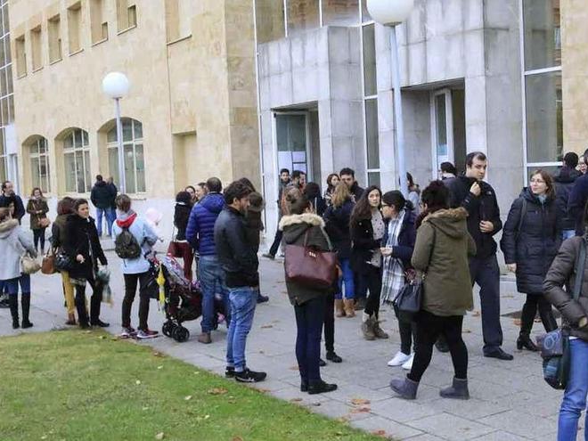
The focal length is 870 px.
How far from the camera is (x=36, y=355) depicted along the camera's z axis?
9.93 metres

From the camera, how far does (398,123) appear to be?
981 centimetres

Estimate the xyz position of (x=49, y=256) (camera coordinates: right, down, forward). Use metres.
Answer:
(-3.15, 0.46, 11.33)

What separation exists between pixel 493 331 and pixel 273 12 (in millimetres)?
14042

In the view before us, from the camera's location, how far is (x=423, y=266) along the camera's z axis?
695 centimetres

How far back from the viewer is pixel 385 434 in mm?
6354

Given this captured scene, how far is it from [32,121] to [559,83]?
27.3 m

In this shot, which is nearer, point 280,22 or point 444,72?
point 444,72

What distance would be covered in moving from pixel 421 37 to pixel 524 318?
762cm

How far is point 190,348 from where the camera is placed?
10.0 meters

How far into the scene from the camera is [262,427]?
21.7 ft

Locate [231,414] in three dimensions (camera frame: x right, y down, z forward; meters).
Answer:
(-0.50, 1.56, 7.02)

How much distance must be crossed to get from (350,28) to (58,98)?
1812cm

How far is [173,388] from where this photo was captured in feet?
26.2

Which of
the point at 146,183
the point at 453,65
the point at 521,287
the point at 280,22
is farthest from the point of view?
the point at 146,183

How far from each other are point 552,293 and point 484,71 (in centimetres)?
946

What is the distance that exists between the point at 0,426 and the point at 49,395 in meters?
0.97

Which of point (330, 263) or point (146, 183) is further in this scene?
point (146, 183)

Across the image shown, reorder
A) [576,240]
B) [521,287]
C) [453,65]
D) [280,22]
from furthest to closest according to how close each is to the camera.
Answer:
[280,22], [453,65], [521,287], [576,240]

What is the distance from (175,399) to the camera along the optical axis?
761 cm

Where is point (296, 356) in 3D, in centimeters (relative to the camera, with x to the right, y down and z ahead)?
(2, 130, 834)

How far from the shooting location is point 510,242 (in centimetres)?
859

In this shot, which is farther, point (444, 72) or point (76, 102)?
point (76, 102)
